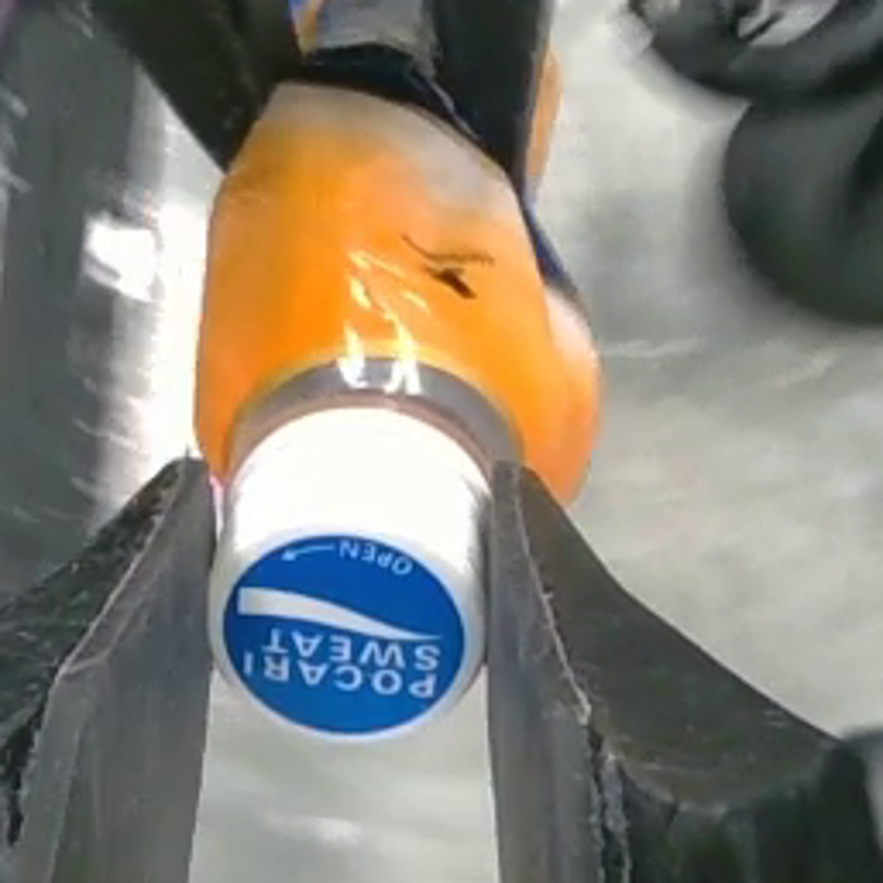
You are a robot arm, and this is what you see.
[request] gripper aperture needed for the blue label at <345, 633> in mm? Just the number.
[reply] 24
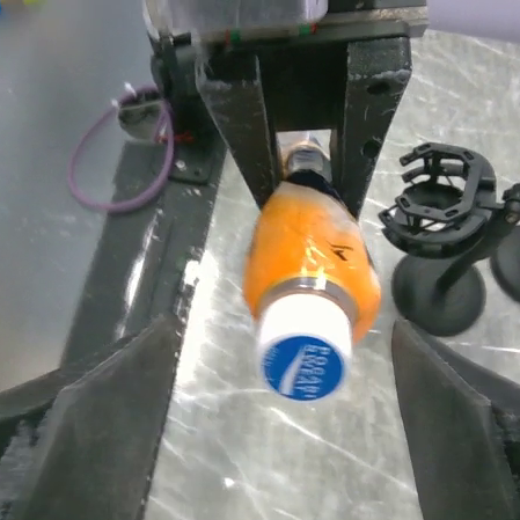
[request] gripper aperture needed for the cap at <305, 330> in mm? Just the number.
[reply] 29
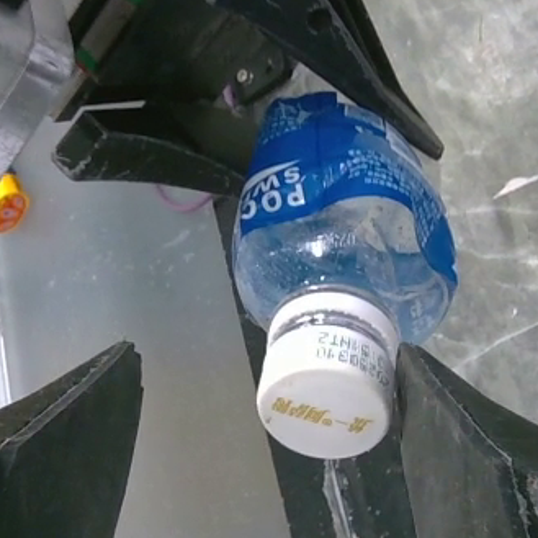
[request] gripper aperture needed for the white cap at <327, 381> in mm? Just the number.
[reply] 28
